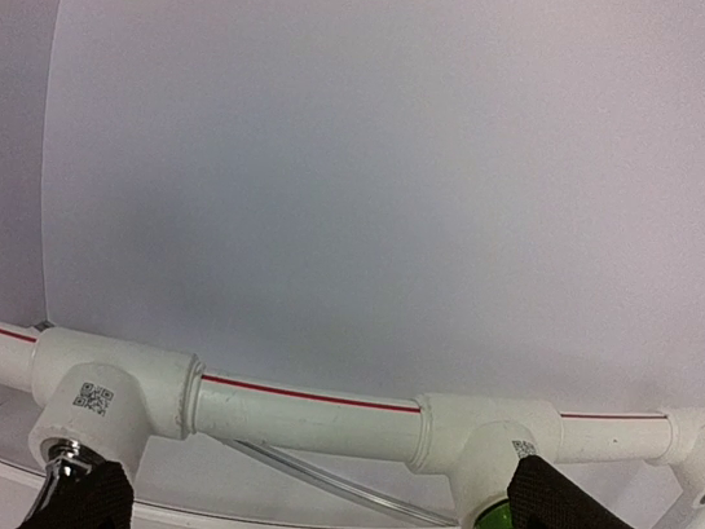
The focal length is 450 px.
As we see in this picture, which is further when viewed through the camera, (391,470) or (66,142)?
(66,142)

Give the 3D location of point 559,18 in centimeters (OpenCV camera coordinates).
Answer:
(21.3, -24.6, 37.3)

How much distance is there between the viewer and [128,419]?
0.125 metres

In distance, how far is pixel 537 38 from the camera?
0.387 metres

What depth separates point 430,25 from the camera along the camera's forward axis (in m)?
0.417

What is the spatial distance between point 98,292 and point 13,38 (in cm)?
46.2

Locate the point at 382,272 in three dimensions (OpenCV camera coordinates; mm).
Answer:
(34, 9, 507)

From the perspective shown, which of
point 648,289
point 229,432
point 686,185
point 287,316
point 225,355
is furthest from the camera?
point 225,355

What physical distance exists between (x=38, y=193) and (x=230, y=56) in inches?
18.64

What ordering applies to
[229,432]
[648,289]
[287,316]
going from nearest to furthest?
[229,432], [648,289], [287,316]

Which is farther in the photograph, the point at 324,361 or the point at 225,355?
the point at 225,355

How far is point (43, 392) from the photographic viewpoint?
5.11 inches

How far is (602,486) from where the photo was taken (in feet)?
1.593

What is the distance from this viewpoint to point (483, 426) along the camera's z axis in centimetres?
15.7

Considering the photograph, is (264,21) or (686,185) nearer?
(686,185)

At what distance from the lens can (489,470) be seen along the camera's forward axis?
5.49 inches

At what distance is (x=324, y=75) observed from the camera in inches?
18.38

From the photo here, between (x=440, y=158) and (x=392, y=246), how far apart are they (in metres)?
0.111

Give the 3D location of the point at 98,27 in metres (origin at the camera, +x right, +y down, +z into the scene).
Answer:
(-0.385, -0.368, 0.544)

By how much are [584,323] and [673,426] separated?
281mm

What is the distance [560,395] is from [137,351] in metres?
0.480

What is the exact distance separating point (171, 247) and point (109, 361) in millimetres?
494

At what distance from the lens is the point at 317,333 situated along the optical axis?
556mm
